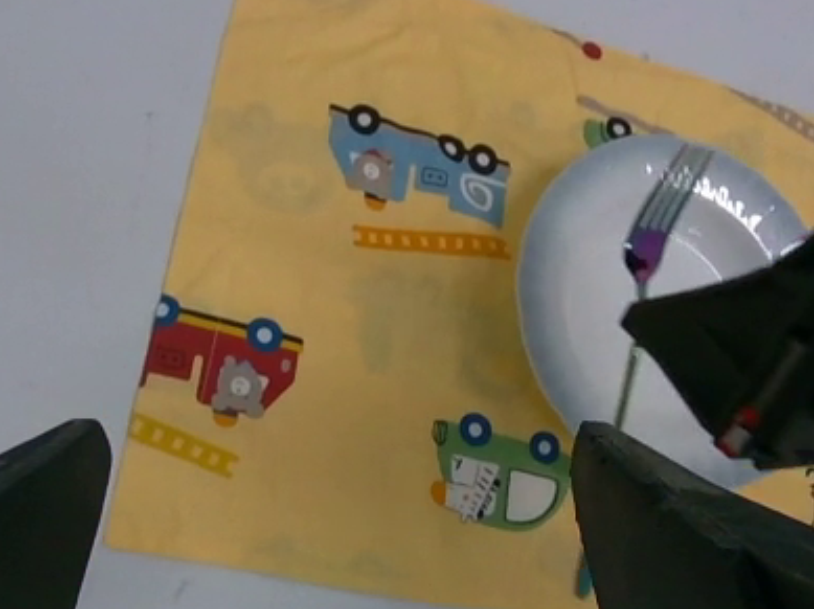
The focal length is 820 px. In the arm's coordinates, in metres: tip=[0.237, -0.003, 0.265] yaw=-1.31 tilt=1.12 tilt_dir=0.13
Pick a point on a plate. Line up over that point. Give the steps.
Plate: pixel (735, 224)
Where the gripper would land: (223, 494)
Error right in the picture ≈ 0.294 m
Error up in the picture ≈ 0.158 m
Picture right, in the arm's axes = (cos(yaw), sin(yaw)) = (cos(-1.31), sin(-1.31)) = (0.258, -0.966)
Picture up, in the arm's axes = (-sin(yaw), cos(yaw)) = (0.966, 0.258)
Move = error right * picture right + error up * picture up = 0.294 * (0.258, -0.966) + 0.158 * (0.966, 0.258) = (0.228, -0.243) m
New position = tip + move = (0.237, -0.003) + (0.228, -0.243) = (0.465, -0.246) m
Distance to move = sqrt(0.228^2 + (-0.243)^2) = 0.333 m
Lined up before the move (within 0.02 m)? 0.333 >= 0.02, so no
